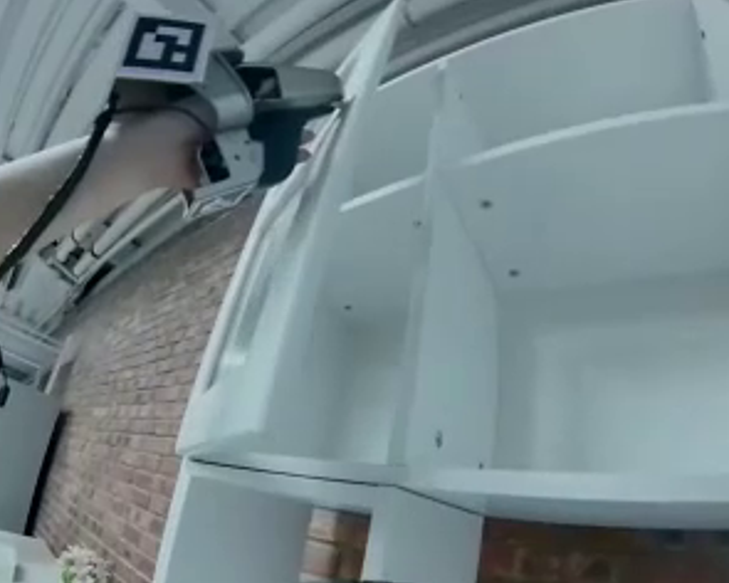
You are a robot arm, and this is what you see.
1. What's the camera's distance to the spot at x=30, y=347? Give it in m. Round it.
2.27 meters
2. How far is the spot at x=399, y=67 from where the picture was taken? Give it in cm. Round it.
119 centimeters
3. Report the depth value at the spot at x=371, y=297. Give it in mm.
618 millimeters
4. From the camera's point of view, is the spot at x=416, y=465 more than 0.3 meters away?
nope
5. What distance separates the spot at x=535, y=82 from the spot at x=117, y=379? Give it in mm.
1823 millimeters
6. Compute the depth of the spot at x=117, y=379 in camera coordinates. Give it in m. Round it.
1.49 meters
